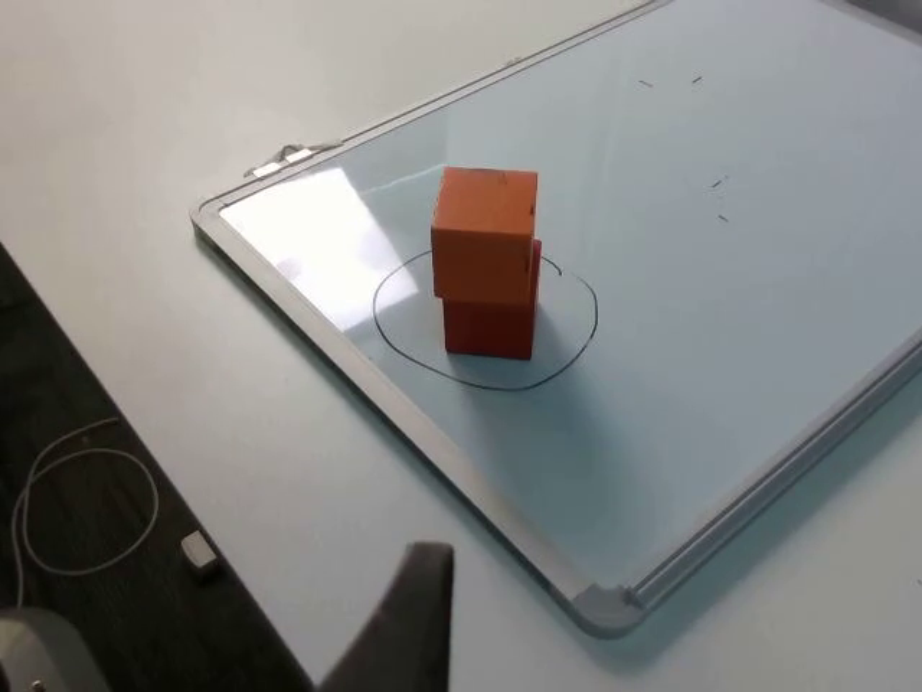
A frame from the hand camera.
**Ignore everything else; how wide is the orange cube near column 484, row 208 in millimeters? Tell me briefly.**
The real width of the orange cube near column 484, row 208 is roughly 50 millimetres.

